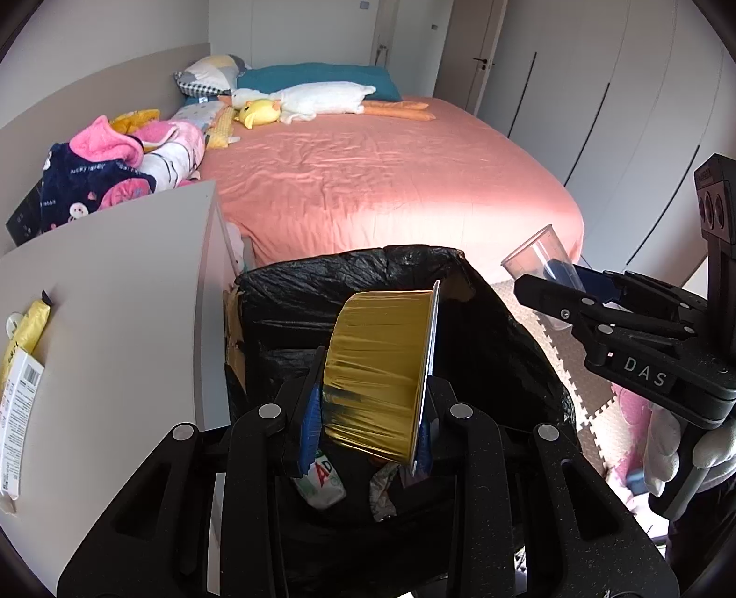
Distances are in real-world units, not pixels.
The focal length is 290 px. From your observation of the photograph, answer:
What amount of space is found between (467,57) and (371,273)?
2.846 meters

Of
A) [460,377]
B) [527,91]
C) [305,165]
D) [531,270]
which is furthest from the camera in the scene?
[527,91]

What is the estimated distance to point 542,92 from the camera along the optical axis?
4.882 feet

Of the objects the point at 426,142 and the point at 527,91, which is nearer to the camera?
the point at 426,142

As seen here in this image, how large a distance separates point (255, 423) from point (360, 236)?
2.550 ft

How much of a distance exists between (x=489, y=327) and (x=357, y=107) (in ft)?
4.657

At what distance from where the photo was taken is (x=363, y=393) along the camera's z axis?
0.089 meters

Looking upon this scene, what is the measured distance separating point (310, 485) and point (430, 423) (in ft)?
1.178

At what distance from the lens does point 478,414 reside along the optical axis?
75 mm

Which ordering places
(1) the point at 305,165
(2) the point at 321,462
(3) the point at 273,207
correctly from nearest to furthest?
(2) the point at 321,462
(3) the point at 273,207
(1) the point at 305,165

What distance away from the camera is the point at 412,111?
52.15 inches

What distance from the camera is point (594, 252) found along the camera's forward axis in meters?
1.534

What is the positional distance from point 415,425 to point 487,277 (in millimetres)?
1180

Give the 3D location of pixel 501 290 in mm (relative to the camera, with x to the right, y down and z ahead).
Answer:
(637, -40, 1275)

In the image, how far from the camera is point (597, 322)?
0.322ft

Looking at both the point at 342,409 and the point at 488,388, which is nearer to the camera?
the point at 342,409

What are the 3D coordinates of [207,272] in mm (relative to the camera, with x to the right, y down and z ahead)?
(-149, -24, 238)

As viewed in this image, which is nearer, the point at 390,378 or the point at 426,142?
the point at 390,378

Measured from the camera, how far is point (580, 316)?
0.109m

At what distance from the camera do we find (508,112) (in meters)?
1.902

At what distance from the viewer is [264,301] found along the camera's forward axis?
359mm

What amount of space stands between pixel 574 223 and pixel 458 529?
4.704ft

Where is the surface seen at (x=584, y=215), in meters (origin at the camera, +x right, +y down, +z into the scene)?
(1.526, -0.575, 1.544)
